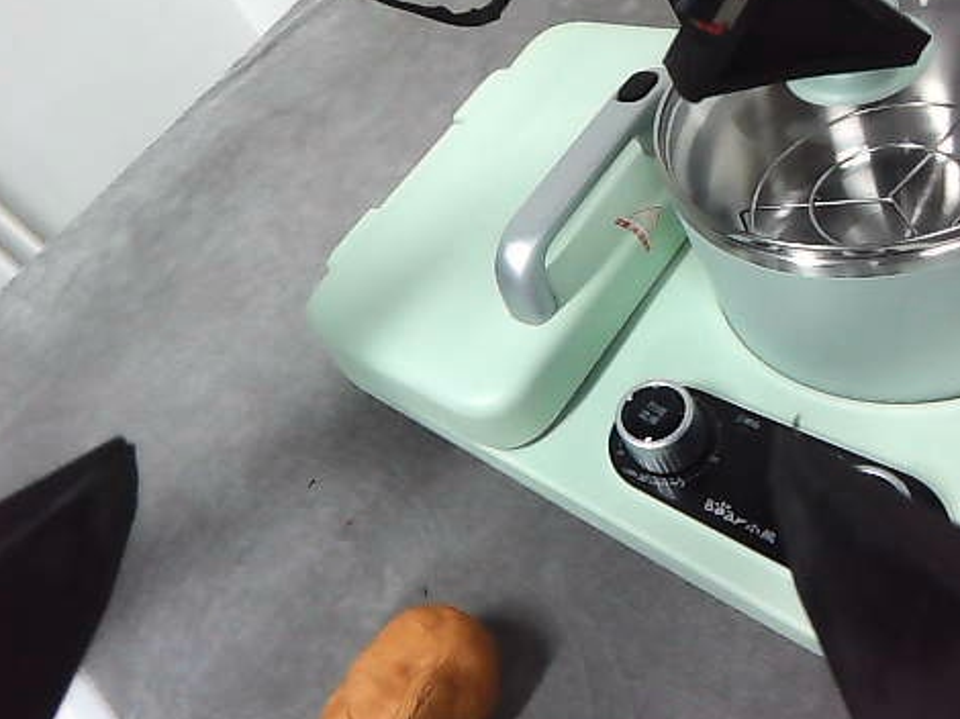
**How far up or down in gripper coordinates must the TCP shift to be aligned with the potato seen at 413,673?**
Down 22.6 centimeters

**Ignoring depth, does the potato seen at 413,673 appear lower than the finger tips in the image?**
Yep

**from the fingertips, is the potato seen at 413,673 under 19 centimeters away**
Nope

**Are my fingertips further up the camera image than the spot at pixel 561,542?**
Yep

